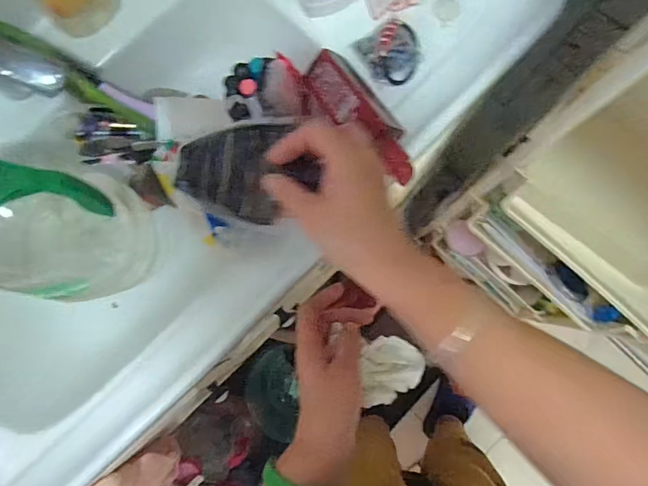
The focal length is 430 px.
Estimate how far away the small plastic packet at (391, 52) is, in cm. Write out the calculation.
Edge pixels: (372, 30), (407, 82)
Physical size ≈ 7.0 cm
Size in pixels = √((407 - 372)² + (82 - 30)²) = 63 px
Depth = focal length × physical size / size in pixels = 430 × 7.0 / 63 = 47.8 cm
